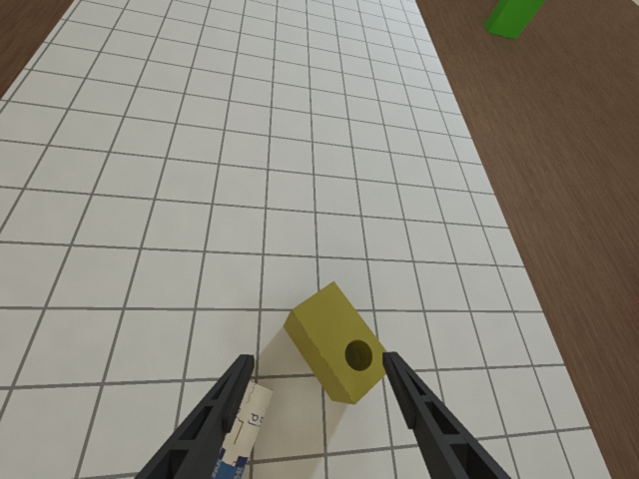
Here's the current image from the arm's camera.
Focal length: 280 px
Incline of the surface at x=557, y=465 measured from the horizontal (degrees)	0°
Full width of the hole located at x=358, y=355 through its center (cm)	1.8 cm
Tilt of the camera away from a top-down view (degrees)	30°
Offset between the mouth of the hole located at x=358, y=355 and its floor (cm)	2.4 cm
